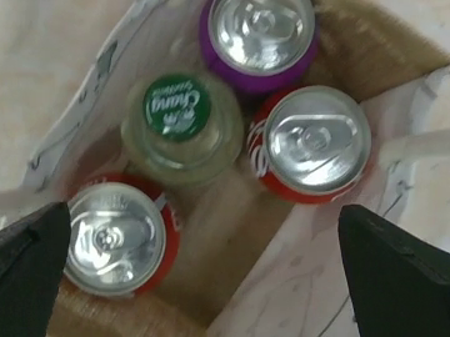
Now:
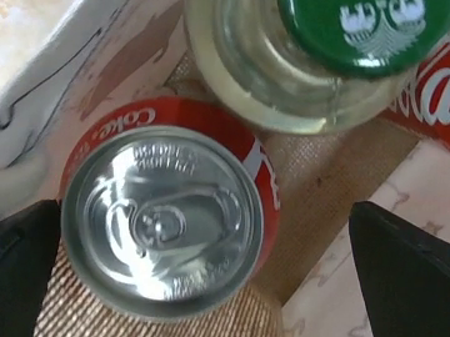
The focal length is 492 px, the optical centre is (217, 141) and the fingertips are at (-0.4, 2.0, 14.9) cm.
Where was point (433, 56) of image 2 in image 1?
[250, 141]
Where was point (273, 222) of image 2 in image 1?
[173, 237]
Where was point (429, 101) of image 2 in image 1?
[255, 165]
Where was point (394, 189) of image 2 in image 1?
[279, 241]
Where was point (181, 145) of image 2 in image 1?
[120, 193]
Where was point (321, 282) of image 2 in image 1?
[232, 307]
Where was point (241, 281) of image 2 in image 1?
[154, 269]
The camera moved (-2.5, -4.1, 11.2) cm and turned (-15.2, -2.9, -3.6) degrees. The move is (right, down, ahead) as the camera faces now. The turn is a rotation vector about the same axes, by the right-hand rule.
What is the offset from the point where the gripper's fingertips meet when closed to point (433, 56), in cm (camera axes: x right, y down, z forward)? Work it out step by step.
Same point in image 1: (250, 141)
Lens distortion: small
Without the rotation = (250, 141) rotated by (15.2, 2.9, 3.6) degrees = (281, 10)
Disparity in x = 281 - 433 = -152 px
Pixels from centre = 281 - 217 = 64 px
Depth = (focal length × move right - pixels from centre × move ahead) / disparity = (492 × (-2.5) - 64 × 11.2) / (-152) = (-1230 - 716.8) / (-152) = -1946.8 / (-152) = 12.8 cm
Right of the camera = (x - centre x) × depth / focal length = (433 - 217) × 12.8 / 492 = 5.6 cm
Down from the camera = (y - centre y) × depth / focal length = (56 - 141) × 12.8 / 492 = -2.2 cm
Offset = (right, down, depth) - fingertips = (5.6, -2.2, 12.8) - (-0.4, 2.0, 14.9) = (6.0, -4.2, -2.1) cm
Is that point where the fingertips would close? no
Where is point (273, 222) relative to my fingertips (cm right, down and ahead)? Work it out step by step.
Same point in image 1: (173, 237)
Lens distortion: small
Without the rotation = (173, 237) rotated by (15.2, 2.9, 3.6) degrees = (197, 103)
Disparity in y = 103 - 222 = -119 px
Pixels from centre = 103 - 141 = -38 px
Depth = (focal length × move down - pixels from centre × move ahead) / disparity = (492 × (-4.1) - (-38) × 11.2) / (-119) = (-2017.2 - (-425.6)) / (-119) = -1591.6 / (-119) = 13.4 cm
Right of the camera = (x - centre x) × depth / focal length = (273 - 217) × 13.4 / 492 = 1.5 cm
Down from the camera = (y - centre y) × depth / focal length = (222 - 141) × 13.4 / 492 = 2.2 cm
Offset = (right, down, depth) - fingertips = (1.5, 2.2, 13.4) - (-0.4, 2.0, 14.9) = (1.9, 0.2, -1.5) cm
Is that point where the fingertips would close? maybe
